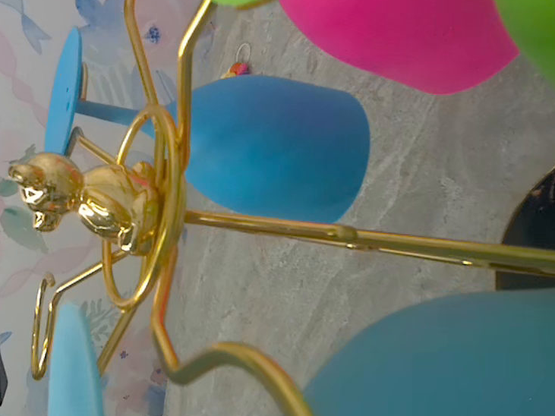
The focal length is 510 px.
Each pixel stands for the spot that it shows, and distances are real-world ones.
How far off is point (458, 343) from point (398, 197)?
346 millimetres

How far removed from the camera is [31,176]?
0.15 meters

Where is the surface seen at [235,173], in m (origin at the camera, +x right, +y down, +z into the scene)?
(-0.025, -0.018, 0.286)

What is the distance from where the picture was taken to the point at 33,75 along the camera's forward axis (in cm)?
69.1

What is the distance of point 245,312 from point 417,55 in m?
0.47

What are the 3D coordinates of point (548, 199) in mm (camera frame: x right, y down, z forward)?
(148, -5, 363)

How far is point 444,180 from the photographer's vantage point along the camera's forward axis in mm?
447

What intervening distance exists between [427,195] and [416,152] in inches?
1.43

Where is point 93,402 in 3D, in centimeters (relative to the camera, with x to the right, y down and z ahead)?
(-3.5, 3.6, 9.4)

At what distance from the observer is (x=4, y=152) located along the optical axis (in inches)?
26.26

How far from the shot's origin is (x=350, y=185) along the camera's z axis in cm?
31.2

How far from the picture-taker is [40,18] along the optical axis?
2.279ft

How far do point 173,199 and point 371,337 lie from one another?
0.07m

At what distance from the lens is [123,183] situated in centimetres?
16.1

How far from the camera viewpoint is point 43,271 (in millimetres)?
709

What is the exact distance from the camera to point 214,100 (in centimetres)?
28.3
